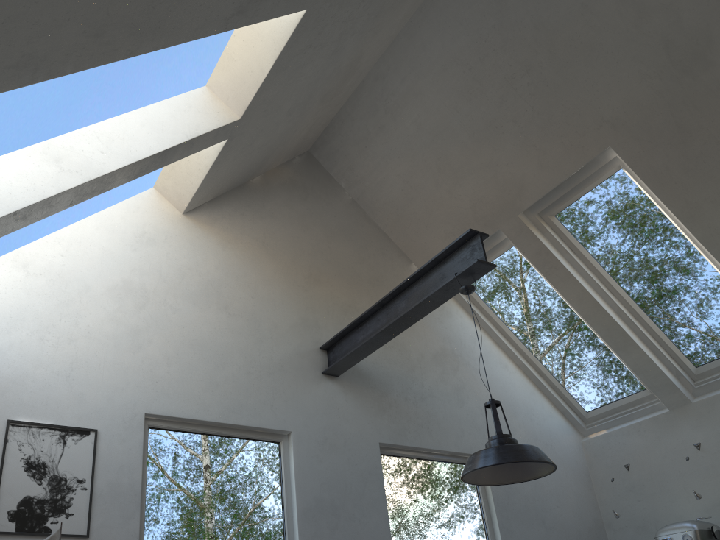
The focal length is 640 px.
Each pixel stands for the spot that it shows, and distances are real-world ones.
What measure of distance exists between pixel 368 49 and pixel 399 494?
3.05 m

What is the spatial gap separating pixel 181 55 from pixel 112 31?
9.36 m

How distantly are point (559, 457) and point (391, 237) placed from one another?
90.1 inches

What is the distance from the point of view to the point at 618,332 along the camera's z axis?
5053 mm

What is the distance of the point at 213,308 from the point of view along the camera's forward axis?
4238 mm

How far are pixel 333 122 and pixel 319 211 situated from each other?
73cm

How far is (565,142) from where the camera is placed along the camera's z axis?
458 cm

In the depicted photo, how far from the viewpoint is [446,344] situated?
5.37m

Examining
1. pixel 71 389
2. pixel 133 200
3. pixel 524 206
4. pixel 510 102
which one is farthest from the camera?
pixel 524 206

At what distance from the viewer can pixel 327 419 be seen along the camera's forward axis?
4.31m

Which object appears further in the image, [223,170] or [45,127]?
[45,127]

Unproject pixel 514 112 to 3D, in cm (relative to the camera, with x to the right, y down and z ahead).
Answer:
(104, -106, 465)

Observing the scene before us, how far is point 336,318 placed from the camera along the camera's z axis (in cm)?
483

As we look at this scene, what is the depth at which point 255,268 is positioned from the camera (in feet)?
15.2

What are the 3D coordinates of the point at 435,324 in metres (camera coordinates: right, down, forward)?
(0.61, 0.45, 5.42)

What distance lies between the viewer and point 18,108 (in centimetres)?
1034

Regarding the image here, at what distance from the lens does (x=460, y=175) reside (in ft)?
16.6

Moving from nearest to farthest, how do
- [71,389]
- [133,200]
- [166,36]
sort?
[166,36] → [71,389] → [133,200]

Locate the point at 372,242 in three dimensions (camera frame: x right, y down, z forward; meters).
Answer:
(0.10, -0.23, 5.49)

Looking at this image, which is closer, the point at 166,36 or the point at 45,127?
the point at 166,36

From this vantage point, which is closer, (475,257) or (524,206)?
(475,257)

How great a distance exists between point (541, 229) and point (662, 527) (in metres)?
2.24

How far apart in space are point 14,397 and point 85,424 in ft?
1.30
